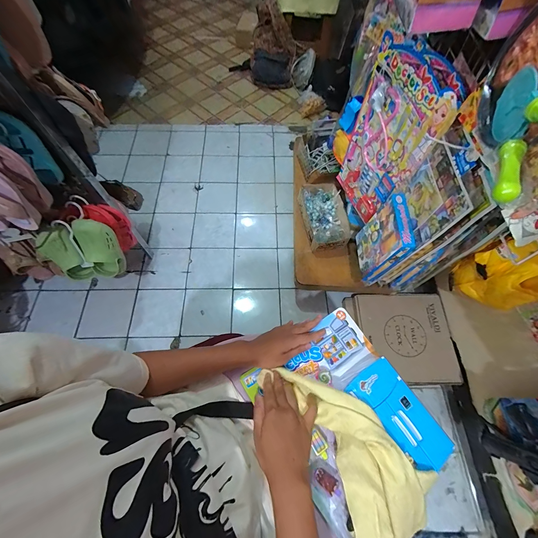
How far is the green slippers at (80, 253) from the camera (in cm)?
76.8
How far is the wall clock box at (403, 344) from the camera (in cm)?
96.9
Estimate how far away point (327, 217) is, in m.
1.01
